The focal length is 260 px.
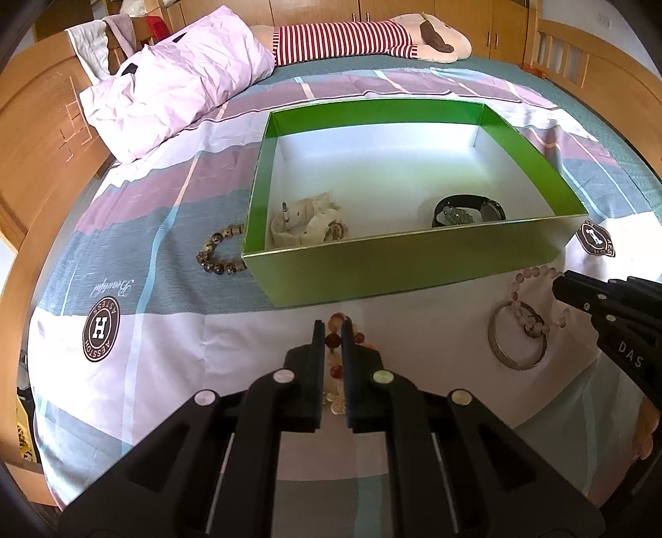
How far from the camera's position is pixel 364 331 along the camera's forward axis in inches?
7.10

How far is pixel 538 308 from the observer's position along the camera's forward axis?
0.167 metres

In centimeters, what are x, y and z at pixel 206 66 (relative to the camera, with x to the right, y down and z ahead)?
(-30.9, -49.1, 43.2)

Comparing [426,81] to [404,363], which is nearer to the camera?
[404,363]

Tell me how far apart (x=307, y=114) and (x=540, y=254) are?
28.3cm

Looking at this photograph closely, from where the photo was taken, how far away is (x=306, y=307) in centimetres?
19.5

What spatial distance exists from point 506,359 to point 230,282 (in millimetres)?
239

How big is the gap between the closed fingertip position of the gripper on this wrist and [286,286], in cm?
5.2

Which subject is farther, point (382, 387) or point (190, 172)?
point (190, 172)

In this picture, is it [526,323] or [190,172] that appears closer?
[526,323]

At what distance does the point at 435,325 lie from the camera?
0.579ft

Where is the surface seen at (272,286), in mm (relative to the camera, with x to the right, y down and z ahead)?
(-40, 15, 167)

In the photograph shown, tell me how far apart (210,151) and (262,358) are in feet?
1.139

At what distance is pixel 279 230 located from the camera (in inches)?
7.86

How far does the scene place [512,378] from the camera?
0.142 m

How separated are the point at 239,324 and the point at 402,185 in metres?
0.215

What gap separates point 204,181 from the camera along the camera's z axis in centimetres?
31.1

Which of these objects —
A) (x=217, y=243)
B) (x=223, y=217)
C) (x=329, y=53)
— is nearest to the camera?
(x=217, y=243)

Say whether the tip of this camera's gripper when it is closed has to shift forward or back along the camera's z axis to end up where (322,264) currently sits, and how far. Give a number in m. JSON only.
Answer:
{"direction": "forward", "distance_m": 0.020}

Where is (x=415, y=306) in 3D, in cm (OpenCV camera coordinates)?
(6.5, 3.3, 18.7)

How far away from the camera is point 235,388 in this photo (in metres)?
0.163

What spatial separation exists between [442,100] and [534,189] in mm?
151

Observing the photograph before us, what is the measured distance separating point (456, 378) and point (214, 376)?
180mm

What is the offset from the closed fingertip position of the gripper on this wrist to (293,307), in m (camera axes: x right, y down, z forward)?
(-0.029, 0.000, 0.066)

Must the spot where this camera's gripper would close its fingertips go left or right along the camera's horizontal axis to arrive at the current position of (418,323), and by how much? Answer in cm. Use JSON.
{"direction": "right", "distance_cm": 6.6}

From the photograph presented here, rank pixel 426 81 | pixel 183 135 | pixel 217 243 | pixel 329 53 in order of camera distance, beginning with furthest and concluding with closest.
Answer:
1. pixel 329 53
2. pixel 426 81
3. pixel 183 135
4. pixel 217 243

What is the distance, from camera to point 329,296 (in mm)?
186
